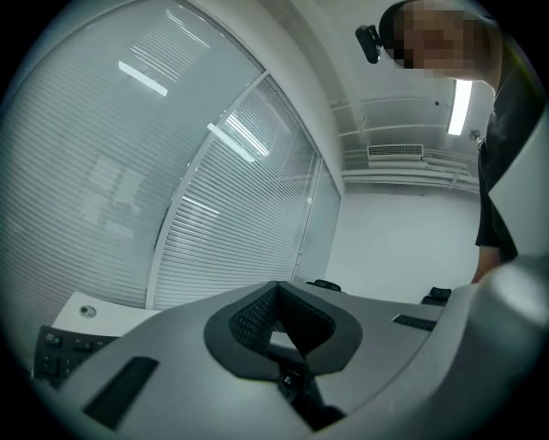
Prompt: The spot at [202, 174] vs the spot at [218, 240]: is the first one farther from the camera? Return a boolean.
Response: False

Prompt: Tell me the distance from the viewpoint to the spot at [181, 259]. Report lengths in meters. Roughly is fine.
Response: 0.48 m.

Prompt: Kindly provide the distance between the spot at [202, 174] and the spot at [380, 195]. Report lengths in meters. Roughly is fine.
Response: 2.54 m.

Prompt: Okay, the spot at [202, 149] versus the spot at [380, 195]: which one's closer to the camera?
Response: The spot at [202, 149].

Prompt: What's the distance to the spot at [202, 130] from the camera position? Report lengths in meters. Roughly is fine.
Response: 0.47 m.

